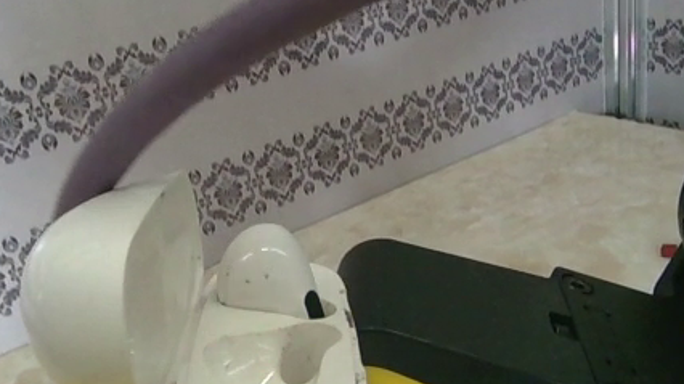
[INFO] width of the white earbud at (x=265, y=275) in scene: 1.3 centimetres.
